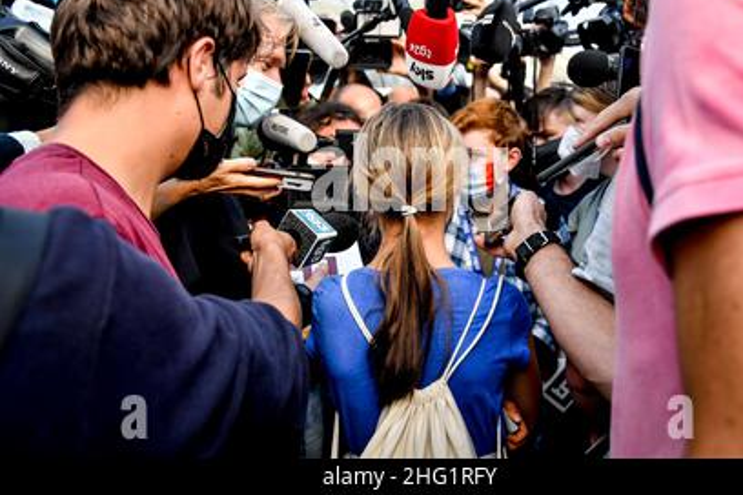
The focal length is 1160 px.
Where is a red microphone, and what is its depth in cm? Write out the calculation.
Position in the image: (432, 48)
Edges: (425, 10), (430, 88)
Size in pixels = √((430 − 425)² + (88 − 10)²) = 78 px
Actual size ≈ 12.0 cm
Depth = focal length × actual size ÷ size in pixels = 1160 × 12.0 ÷ 78 = 178.5 cm
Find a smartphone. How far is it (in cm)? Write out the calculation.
Position in the image: (286, 177)
Edges: (248, 171), (312, 184)
Size in pixels = √((312 − 248)² + (184 − 171)²) = 65 px
Actual size ≈ 10.3 cm
Depth = focal length × actual size ÷ size in pixels = 1160 × 10.3 ÷ 65 = 183.8 cm
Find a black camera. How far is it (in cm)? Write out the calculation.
Position in the image: (605, 28)
Edges: (590, 48), (621, 2)
Size in pixels = √((621 − 590)² + (48 − 2)²) = 55 px
Actual size ≈ 11.5 cm
Depth = focal length × actual size ÷ size in pixels = 1160 × 11.5 ÷ 55 = 242.5 cm
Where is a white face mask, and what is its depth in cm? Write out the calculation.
Position in the image: (255, 97)
Edges: (241, 126), (268, 77)
Size in pixels = √((268 − 241)² + (126 − 77)²) = 56 px
Actual size ≈ 10.5 cm
Depth = focal length × actual size ÷ size in pixels = 1160 × 10.5 ÷ 56 = 217.5 cm
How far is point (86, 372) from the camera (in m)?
1.130
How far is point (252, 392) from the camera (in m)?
1.256
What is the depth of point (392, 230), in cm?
182.5
